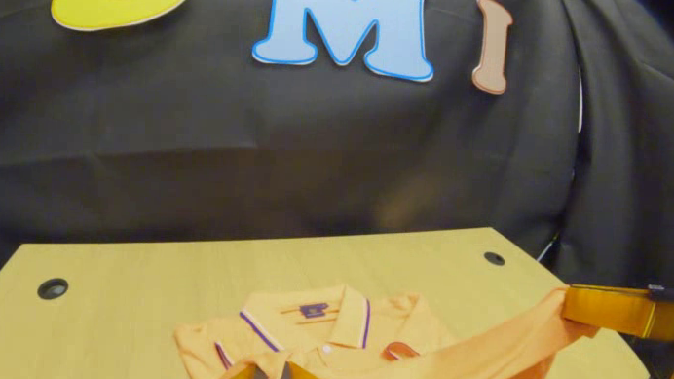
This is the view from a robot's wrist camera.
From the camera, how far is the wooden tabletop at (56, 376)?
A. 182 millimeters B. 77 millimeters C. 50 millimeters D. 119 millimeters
A. 182 millimeters
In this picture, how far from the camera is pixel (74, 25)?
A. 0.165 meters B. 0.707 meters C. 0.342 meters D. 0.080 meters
C. 0.342 meters
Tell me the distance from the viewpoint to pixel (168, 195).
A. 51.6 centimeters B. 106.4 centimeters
A. 51.6 centimeters
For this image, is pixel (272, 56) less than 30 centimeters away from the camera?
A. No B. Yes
A. No
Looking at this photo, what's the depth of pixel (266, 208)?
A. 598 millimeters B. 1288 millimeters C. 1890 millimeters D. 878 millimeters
A. 598 millimeters
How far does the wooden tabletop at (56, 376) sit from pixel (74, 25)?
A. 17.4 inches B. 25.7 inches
B. 25.7 inches
